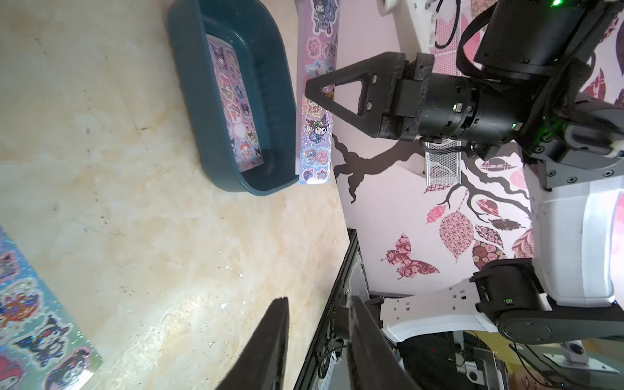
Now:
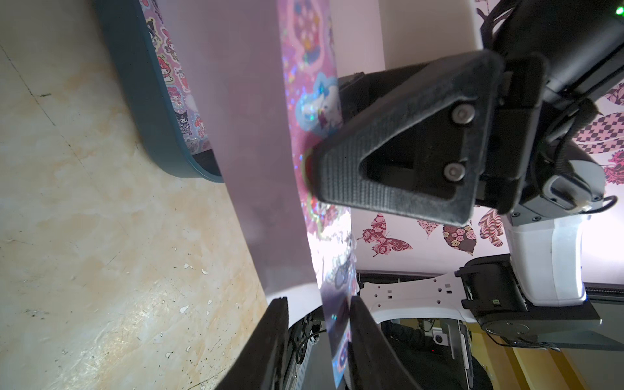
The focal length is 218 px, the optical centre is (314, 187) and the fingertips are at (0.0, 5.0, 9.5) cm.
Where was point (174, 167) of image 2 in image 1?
[223, 182]
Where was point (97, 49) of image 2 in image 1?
[177, 93]
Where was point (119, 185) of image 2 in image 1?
[184, 195]
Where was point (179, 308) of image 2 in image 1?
[221, 304]
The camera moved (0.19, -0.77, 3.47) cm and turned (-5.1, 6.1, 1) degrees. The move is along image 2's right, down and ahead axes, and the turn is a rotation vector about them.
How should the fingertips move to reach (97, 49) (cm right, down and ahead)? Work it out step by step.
In image 1: (177, 93)
Lens distortion: small
With the camera's turn undone = (177, 93) rotated by (5.1, -6.1, -1) degrees = (133, 63)
Parallax in x = 133 - 97 = 36 px
Pixels from centre = 133 - 314 = -181 px
Depth = (focal length * move right - pixels from centre * move ahead) / parallax = (218 * 0.19 - (-181) * 3.47) / 36 = (41.42 - (-628.07)) / 36 = 669.49 / 36 = 18.6 cm
Right of the camera ≈ -18.5 cm
Down from the camera ≈ -11.0 cm
Offset = (right, down, depth) - fingertips = (-18.5, -11.0, 18.6) - (0.0, 5.0, 9.5) = (-18.5, -16.0, 9.1) cm
Would the fingertips close on that exact spot? no
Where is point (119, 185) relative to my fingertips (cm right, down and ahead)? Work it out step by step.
In image 1: (184, 195)
Lens distortion: small
With the camera's turn undone = (184, 195) rotated by (5.1, -6.1, -1) degrees = (150, 178)
Parallax in x = 150 - 119 = 31 px
Pixels from centre = 150 - 314 = -164 px
Depth = (focal length * move right - pixels from centre * move ahead) / parallax = (218 * 0.19 - (-164) * 3.47) / 31 = (41.42 - (-569.08)) / 31 = 610.5 / 31 = 19.7 cm
Right of the camera = (x - centre x) * depth / focal length = (119 - 314) * 19.7 / 218 = -17.6 cm
Down from the camera = (y - centre y) * depth / focal length = (185 - 187) * 19.7 / 218 = -0.2 cm
Offset = (right, down, depth) - fingertips = (-17.6, -0.2, 19.7) - (0.0, 5.0, 9.5) = (-17.6, -5.2, 10.2) cm
Would the fingertips close on that exact spot? no
